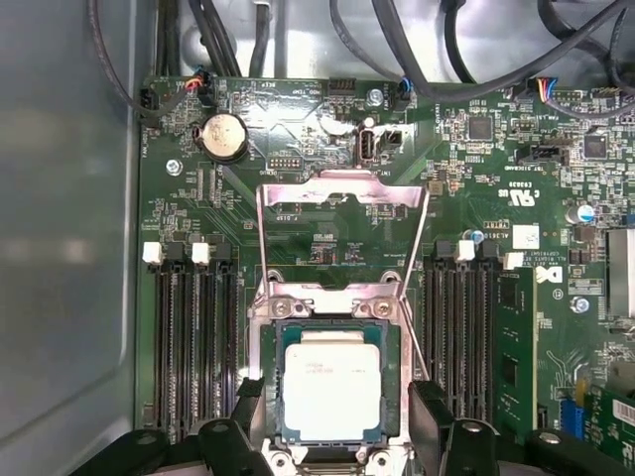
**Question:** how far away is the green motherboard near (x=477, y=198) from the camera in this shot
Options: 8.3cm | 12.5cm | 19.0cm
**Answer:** 19.0cm

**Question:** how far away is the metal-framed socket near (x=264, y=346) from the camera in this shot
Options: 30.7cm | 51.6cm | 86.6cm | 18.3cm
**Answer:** 18.3cm

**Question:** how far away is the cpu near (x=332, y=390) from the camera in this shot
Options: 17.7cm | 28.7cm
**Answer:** 17.7cm

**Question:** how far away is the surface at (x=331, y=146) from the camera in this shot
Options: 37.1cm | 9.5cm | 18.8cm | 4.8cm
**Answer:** 18.8cm

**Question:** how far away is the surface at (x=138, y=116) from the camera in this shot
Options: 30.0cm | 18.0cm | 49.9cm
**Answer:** 18.0cm

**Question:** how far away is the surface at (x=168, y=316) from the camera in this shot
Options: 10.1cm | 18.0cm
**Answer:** 18.0cm

